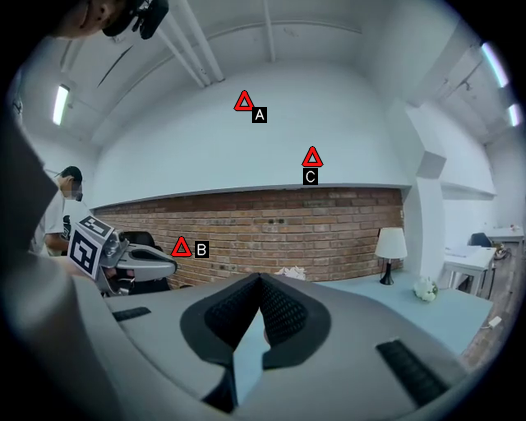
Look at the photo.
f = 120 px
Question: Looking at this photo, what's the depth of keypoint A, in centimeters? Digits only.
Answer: 84.6

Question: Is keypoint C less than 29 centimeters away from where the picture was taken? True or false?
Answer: False

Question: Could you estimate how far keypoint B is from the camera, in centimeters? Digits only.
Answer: 95.4

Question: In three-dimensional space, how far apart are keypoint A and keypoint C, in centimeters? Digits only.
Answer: 76.3

